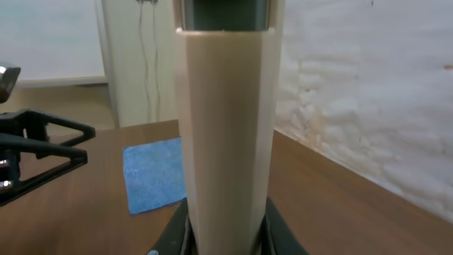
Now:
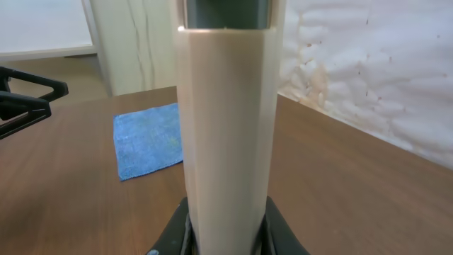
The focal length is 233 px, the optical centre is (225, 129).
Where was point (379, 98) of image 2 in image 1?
[371, 144]
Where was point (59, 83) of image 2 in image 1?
[89, 127]
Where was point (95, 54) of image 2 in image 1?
[106, 84]
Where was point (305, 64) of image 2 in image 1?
[304, 106]
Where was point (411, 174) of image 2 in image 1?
[401, 219]
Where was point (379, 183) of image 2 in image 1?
[371, 228]
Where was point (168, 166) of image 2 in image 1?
[174, 201]
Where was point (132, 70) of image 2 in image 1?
[139, 99]
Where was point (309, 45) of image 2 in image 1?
[308, 90]
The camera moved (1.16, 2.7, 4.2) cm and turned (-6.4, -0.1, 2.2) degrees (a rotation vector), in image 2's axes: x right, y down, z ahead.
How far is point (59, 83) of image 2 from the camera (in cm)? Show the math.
Same point in image 1: (89, 127)
Lens distortion: small
Without the rotation = (89, 127) rotated by (6.4, 0.1, -2.2) degrees = (88, 106)
Shift in x = 88 − 59 = 29 px
Pixels from centre = 88 − 225 = -137 px
Depth = (focal length × move right − pixels from centre × move ahead) / shift = (233 × 1.16 − (-137) × 4.2) / 29 = (270.28 − (-575.4)) / 29 = 845.68 / 29 = 29.2 cm
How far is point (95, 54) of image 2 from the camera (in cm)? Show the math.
Same point in image 1: (106, 84)
Lens distortion: small
Without the rotation = (106, 84) rotated by (6.4, 0.1, -2.2) degrees = (101, 61)
Shift in y = 61 − 54 = 7 px, too small to triangulate
Depth ≈ 127.6 cm
